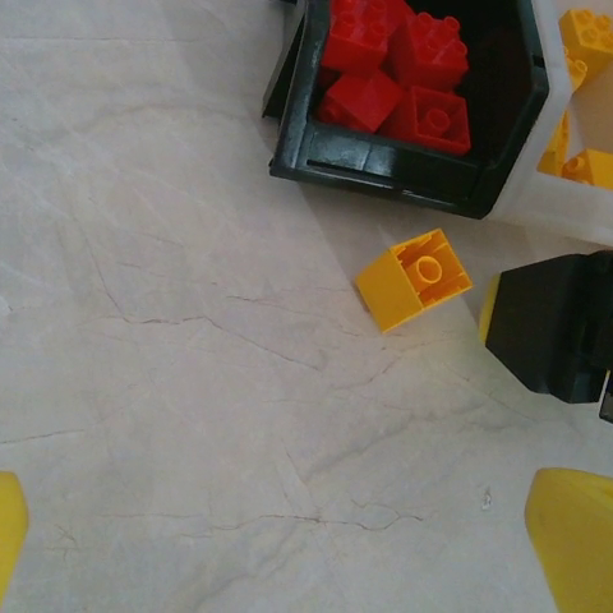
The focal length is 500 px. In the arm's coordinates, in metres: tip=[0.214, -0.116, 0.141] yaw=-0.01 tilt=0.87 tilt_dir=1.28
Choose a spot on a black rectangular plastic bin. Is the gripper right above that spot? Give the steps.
Black rectangular plastic bin: at (503, 88)
Spot straight below the gripper: (177, 501)
Error right in the image ≈ 0.140 m
Error up in the image ≈ 0.191 m
Image right, in the arm's axes = (cos(yaw), sin(yaw)) = (cos(-0.01), sin(-0.01)) = (1.000, -0.010)
Image up, in the arm's axes = (-sin(yaw), cos(yaw)) = (0.010, 1.000)
Move = error right × image right + error up × image up = 0.140 × (1.000, -0.010) + 0.191 × (0.010, 1.000) = (0.142, 0.190) m
New position = tip + move = (0.214, -0.116) + (0.142, 0.190) = (0.356, 0.074) m
Distance to move = √(0.142² + 0.190²) = 0.237 m
Lined up (within 0.02 m)? 0.237 ≥ 0.02, so no
